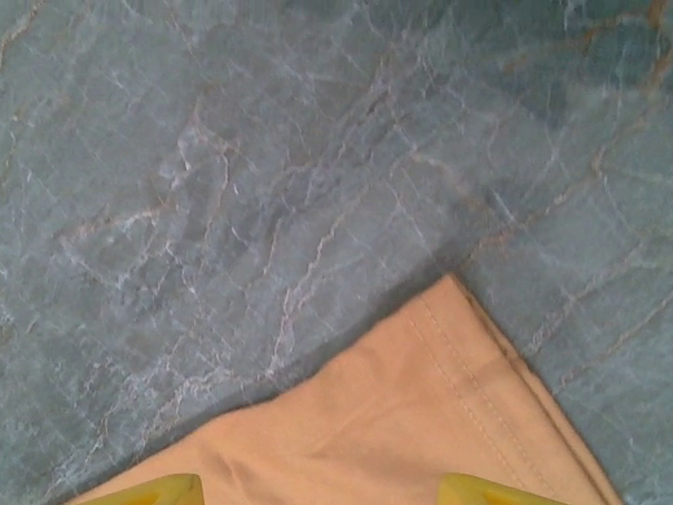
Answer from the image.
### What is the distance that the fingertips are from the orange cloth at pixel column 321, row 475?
Approx. 88 mm

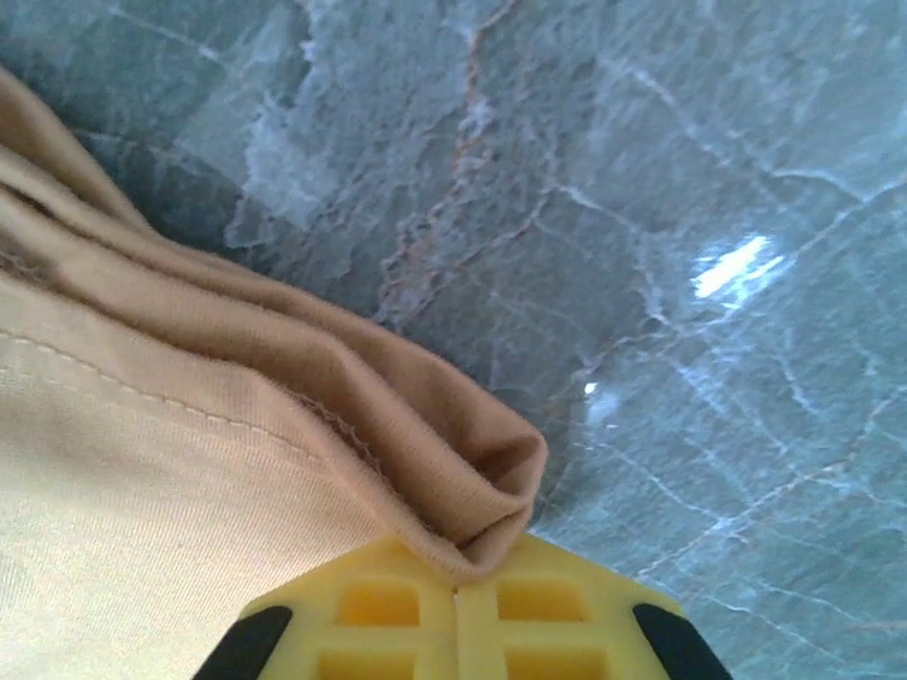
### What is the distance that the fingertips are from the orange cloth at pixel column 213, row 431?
Approx. 44 mm

